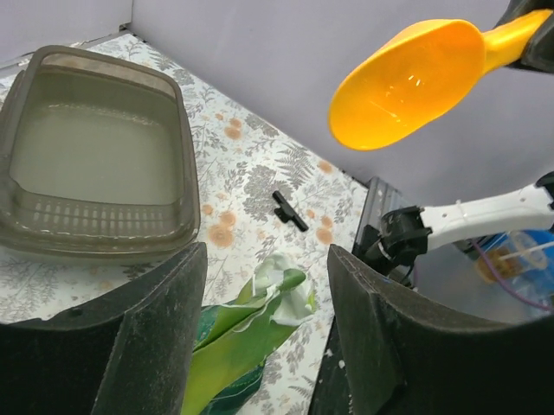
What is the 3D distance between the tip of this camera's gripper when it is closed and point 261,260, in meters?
0.438

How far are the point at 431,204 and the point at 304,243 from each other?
43.2cm

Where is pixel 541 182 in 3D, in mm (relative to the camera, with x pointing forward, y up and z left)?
(540, 45, -437)

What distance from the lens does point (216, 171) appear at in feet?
2.181

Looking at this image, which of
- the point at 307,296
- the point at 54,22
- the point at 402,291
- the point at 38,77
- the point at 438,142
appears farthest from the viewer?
the point at 438,142

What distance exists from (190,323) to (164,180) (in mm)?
499

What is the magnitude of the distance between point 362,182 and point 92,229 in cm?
68.9

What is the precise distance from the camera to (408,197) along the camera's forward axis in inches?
35.31

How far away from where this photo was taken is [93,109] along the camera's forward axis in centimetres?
61.3

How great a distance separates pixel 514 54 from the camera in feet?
0.753

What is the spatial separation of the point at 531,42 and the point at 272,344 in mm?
295

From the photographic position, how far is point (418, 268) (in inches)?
28.91

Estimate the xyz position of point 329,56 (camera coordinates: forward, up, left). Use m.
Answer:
(0.738, 0.337, -0.129)

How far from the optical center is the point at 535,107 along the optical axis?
0.667 meters

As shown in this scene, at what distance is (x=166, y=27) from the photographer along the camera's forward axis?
32.78 inches

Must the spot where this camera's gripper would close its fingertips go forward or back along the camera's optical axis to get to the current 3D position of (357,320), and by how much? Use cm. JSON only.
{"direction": "back", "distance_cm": 4.8}

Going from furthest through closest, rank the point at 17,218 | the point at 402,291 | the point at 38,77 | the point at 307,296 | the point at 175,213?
1. the point at 38,77
2. the point at 175,213
3. the point at 17,218
4. the point at 307,296
5. the point at 402,291

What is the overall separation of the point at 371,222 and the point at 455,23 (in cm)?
61.6

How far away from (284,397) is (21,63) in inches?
29.09

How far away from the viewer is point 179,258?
12.2cm

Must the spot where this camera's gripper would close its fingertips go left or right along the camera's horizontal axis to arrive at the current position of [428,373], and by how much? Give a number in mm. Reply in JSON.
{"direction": "right", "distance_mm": 28}

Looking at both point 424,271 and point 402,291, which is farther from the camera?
point 424,271

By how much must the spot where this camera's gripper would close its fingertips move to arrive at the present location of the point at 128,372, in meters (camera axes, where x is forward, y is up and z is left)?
(-0.078, -0.016, 0.029)

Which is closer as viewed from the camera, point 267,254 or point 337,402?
point 337,402

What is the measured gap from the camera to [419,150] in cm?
80.6

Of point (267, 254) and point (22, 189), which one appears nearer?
point (22, 189)

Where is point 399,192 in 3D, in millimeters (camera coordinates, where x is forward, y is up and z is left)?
(894, 48, -341)
